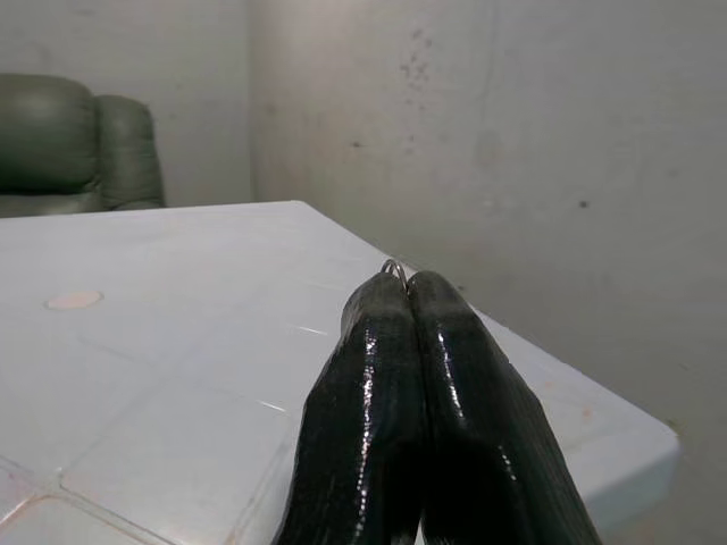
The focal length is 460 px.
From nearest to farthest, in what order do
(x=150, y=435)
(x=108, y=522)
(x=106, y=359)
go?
1. (x=108, y=522)
2. (x=150, y=435)
3. (x=106, y=359)

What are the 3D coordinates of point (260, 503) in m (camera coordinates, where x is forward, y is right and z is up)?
(0.254, -0.053, -0.128)

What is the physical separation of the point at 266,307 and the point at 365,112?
1.961 feet

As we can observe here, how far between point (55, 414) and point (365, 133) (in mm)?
780

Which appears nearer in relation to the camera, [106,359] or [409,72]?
[106,359]

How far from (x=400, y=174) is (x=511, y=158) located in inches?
10.40

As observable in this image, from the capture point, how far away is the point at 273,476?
27.3 centimetres

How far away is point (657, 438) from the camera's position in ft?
1.056

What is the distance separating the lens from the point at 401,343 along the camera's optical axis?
0.225 feet

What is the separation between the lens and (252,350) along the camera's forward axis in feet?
1.335

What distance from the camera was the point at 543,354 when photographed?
1.408 feet

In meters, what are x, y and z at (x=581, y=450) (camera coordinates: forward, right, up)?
(0.308, 0.147, -0.121)

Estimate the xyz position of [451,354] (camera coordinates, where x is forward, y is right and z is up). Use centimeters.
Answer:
(6.7, 1.3, -1.2)

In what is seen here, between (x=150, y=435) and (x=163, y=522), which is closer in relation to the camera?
(x=163, y=522)

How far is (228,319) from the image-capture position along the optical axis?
0.459m

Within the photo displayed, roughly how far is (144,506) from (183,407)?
0.283ft

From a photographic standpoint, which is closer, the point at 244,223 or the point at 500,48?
the point at 500,48

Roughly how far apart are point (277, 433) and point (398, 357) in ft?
0.877

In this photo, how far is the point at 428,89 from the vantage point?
799mm

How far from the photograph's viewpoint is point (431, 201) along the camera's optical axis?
818 mm

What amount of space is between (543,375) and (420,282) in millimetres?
345

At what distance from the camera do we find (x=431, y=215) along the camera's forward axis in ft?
2.693

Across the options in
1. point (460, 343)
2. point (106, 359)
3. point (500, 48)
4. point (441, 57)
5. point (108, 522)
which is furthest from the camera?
point (441, 57)
